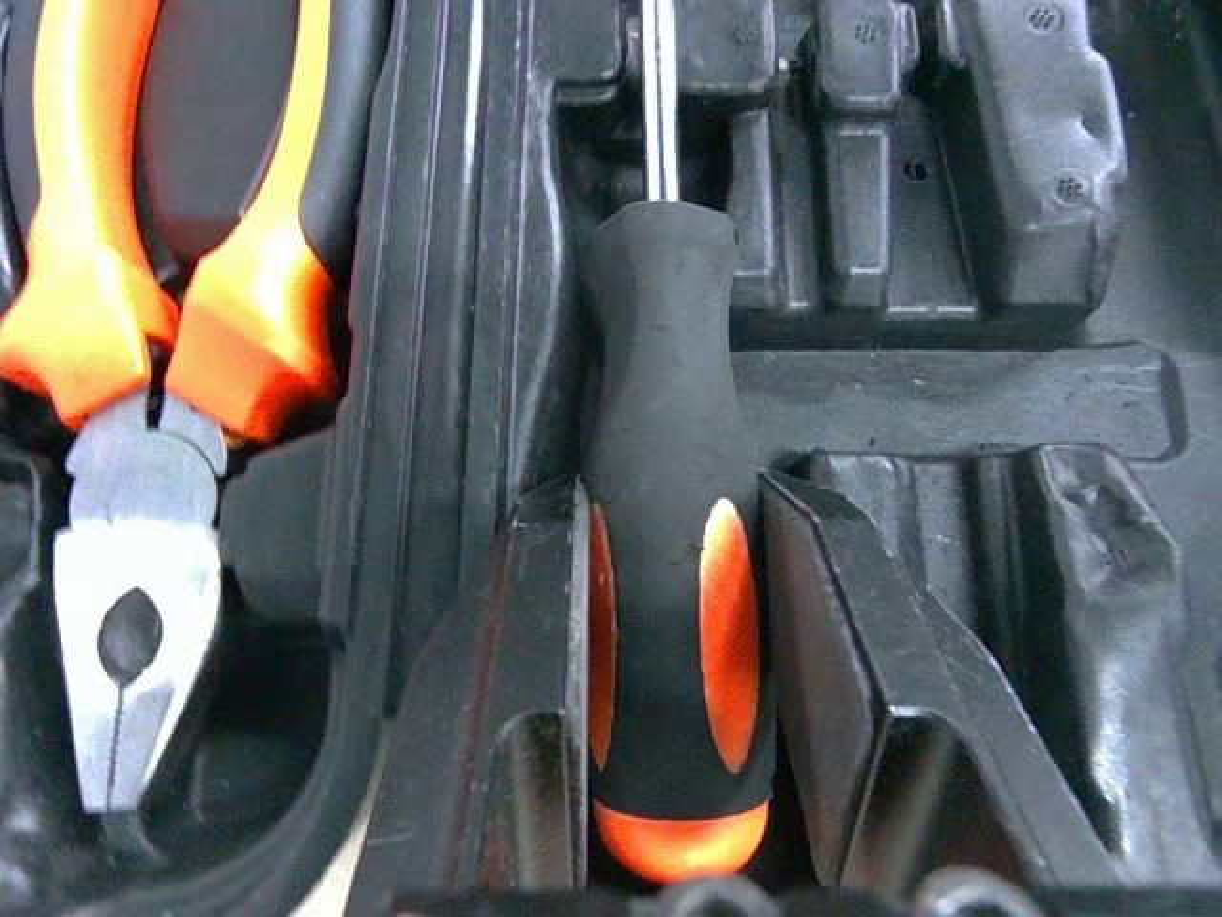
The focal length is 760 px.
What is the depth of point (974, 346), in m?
0.11
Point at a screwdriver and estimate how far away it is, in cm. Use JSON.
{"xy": [680, 688], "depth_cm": 7.9}
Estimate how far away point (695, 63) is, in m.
0.11
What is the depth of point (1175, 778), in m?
0.08
